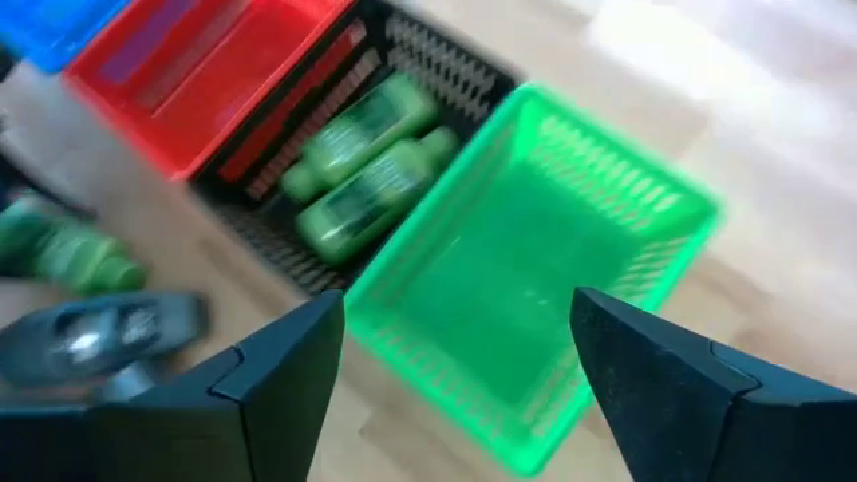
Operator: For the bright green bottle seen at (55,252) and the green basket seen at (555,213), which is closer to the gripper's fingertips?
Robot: The green basket.
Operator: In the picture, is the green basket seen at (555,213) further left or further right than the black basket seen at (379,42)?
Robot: Right.
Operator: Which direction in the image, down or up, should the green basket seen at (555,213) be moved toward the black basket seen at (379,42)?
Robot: Up.
